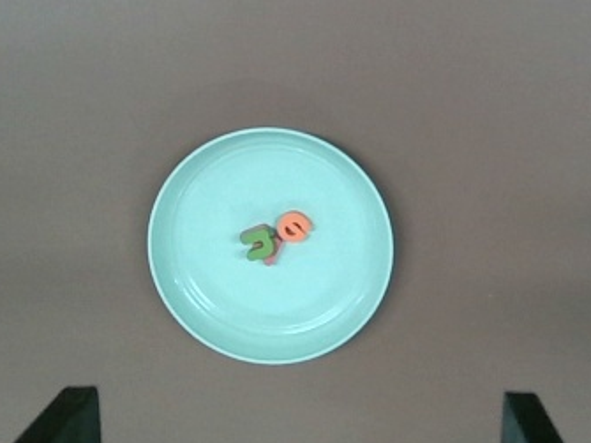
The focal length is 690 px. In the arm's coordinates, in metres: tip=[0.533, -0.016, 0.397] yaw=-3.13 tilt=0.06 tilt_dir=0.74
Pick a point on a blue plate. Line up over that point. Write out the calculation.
Blue plate: pixel (290, 309)
Spot straight below the gripper: (356, 154)
Error right in the image ≈ -0.058 m
Error up in the image ≈ -0.134 m
Image right, in the arm's axes = (cos(yaw), sin(yaw)) = (cos(-3.13), sin(-3.13)) = (-1.000, -0.012)
Image up, in the arm's axes = (-sin(yaw), cos(yaw)) = (0.012, -1.000)
Move = error right × image right + error up × image up = -0.058 × (-1.000, -0.012) + (-0.134) × (0.012, -1.000) = (0.056, 0.135) m
Goal = tip + move = (0.533, -0.016) + (0.056, 0.135) = (0.589, 0.119) m
Distance to move = √(0.056² + 0.135²) = 0.146 m
Lined up to begin with (within 0.02 m)? 0.146 ≥ 0.02, so no
